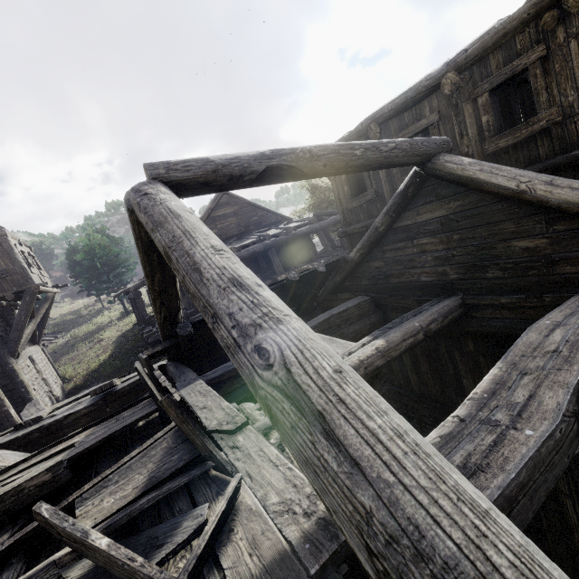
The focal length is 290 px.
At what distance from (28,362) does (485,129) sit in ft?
67.5

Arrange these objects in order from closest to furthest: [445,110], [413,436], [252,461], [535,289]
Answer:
[413,436] < [252,461] < [535,289] < [445,110]

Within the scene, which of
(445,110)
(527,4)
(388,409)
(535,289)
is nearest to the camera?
(388,409)

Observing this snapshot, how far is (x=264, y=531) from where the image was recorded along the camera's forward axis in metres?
1.91

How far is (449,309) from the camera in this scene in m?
5.00

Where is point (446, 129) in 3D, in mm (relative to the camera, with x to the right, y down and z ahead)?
(3833, -3900, 7070)

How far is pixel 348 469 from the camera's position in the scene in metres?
0.96

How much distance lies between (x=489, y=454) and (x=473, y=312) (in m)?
3.69

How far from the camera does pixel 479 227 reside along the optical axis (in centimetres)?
479

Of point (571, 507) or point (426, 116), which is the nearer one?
point (571, 507)

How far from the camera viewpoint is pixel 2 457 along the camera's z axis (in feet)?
13.2

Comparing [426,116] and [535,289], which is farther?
[426,116]

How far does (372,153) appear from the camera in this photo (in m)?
4.43

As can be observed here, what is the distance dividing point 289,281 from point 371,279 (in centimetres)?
213

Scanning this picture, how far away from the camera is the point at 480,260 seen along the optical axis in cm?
491

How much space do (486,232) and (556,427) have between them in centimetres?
349

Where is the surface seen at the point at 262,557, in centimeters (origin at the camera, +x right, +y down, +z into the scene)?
(-16, 162, 175)

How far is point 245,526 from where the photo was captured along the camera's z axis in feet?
6.50

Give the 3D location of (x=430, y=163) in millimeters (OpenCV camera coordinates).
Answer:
(2470, -2215, 5082)

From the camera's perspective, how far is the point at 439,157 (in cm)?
501

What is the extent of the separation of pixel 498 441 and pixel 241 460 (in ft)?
6.92

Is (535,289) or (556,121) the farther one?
(556,121)

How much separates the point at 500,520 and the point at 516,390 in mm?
2193
